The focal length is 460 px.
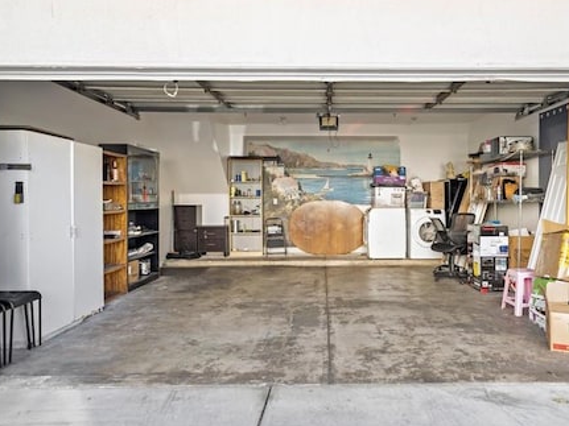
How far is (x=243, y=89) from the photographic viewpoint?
5091 millimetres

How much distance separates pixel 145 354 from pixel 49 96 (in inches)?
132

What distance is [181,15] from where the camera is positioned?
9.74 feet

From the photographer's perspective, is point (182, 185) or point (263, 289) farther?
point (182, 185)

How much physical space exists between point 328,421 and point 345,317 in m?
2.31

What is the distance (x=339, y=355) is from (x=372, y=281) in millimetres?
3391

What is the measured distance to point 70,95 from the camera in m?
5.78

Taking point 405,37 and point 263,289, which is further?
point 263,289

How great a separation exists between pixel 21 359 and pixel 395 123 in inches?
291

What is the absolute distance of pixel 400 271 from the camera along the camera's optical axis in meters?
7.63

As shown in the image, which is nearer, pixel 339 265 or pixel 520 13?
pixel 520 13

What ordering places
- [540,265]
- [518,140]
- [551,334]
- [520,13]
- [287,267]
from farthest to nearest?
[287,267], [518,140], [540,265], [551,334], [520,13]

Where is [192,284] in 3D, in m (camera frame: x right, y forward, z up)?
(-1.32, 6.72, -1.04)

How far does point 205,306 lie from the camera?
528 centimetres

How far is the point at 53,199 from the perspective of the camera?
4171 mm

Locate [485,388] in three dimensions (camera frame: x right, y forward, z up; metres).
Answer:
(1.25, 2.71, -1.10)

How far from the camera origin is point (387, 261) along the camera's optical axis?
27.1 ft

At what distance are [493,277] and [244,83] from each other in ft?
12.7

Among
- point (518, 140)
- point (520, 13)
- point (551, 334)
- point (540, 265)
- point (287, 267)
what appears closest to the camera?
point (520, 13)

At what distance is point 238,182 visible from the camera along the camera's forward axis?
936 cm

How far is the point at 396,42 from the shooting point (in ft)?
9.39

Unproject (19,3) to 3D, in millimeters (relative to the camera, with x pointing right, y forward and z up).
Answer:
(-1622, 3018, 1291)

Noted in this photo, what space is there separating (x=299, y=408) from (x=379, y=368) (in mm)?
843
